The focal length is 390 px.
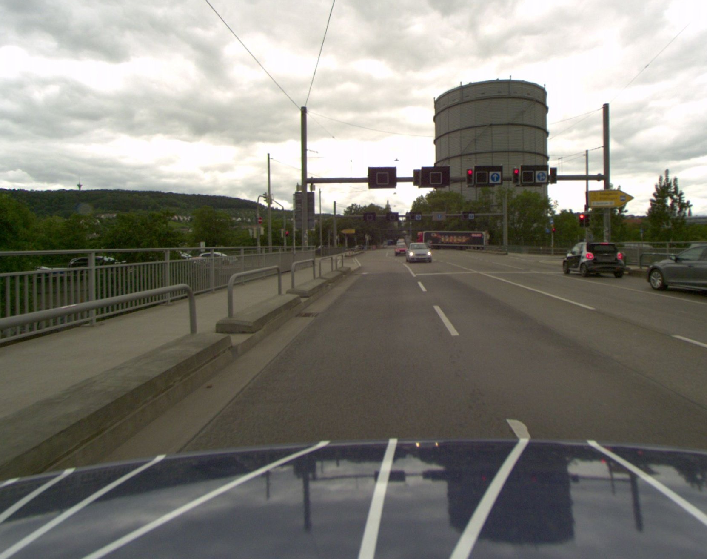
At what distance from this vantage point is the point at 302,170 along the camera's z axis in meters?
24.7

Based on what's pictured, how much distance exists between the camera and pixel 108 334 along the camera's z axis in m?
7.35

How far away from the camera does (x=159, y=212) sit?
26599mm

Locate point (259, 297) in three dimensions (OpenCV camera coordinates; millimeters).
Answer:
(-2634, 487, 11570)

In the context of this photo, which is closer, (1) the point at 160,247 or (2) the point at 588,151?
(1) the point at 160,247

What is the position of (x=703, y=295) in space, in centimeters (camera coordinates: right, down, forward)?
(909, 44, 919)

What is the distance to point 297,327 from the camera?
27.0 ft

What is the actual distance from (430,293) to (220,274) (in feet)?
21.9

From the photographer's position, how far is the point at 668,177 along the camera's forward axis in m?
27.5

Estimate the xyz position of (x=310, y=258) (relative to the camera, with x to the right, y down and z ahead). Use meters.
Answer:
(-2.55, -1.36, 24.36)

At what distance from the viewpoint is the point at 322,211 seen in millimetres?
72369

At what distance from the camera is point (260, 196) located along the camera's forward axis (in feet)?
109

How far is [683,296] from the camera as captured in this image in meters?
10.8

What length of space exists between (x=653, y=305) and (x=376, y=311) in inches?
279

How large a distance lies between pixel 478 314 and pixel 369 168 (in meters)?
17.2

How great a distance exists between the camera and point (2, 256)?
2661 cm

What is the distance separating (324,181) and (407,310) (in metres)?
16.7

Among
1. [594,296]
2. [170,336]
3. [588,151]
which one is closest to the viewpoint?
[170,336]

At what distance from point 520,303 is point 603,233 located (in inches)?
942

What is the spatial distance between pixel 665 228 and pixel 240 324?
3455 centimetres

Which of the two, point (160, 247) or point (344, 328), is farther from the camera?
point (160, 247)

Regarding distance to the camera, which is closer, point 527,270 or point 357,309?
point 357,309

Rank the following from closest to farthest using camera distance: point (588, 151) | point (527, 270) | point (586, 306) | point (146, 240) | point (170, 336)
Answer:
point (170, 336), point (586, 306), point (527, 270), point (146, 240), point (588, 151)
